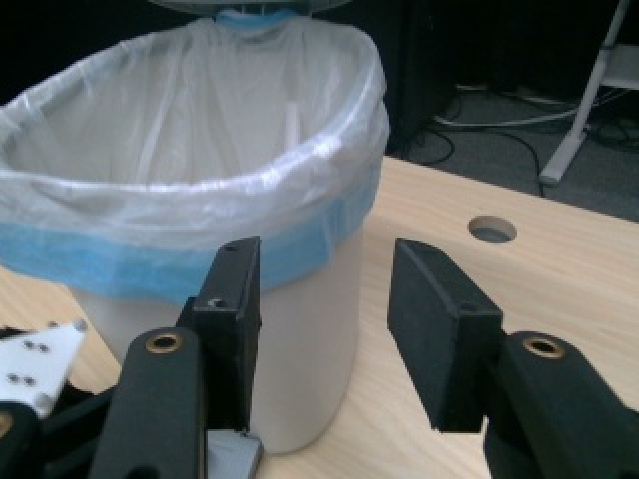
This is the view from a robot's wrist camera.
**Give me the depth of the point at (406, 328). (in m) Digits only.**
0.093

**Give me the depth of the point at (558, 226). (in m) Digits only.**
0.477

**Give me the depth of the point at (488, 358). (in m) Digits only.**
0.073

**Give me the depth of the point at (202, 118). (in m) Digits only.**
0.315

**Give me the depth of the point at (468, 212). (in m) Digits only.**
0.501

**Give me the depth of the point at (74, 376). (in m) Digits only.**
0.362

